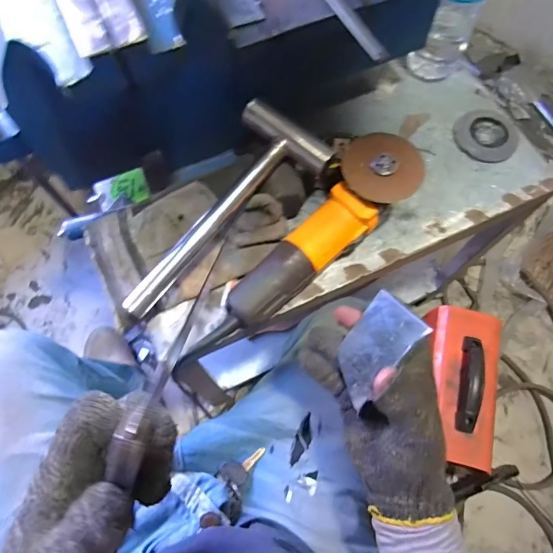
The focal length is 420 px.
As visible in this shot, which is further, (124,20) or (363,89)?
(363,89)

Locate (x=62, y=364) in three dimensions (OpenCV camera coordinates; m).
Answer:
(-0.278, 0.115, 0.546)

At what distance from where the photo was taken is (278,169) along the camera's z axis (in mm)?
524

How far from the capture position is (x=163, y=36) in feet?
1.130

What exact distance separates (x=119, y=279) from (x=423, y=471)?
0.390 metres

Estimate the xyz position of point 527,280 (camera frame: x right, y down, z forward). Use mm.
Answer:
(681, 11, 1141)

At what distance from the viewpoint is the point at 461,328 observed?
865mm

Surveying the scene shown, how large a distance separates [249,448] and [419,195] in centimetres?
40.3

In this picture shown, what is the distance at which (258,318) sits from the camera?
0.480 metres

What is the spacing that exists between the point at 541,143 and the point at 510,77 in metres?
0.232

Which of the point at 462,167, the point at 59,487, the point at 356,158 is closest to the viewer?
the point at 59,487

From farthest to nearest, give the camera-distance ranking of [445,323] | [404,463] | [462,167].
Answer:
[445,323]
[462,167]
[404,463]

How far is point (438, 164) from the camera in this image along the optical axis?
1.993 feet

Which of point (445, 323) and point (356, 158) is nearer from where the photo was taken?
point (356, 158)

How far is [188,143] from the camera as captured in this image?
0.556 metres

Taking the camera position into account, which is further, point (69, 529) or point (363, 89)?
point (363, 89)

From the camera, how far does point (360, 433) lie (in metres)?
0.367

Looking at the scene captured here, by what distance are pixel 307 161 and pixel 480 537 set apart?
0.910 m

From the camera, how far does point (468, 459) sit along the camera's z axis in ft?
2.572

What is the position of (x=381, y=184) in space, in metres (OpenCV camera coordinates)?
(0.123, -0.108, 0.493)

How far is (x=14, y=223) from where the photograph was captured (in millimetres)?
1148

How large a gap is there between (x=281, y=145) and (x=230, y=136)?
0.339 ft

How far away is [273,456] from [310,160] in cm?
35.4
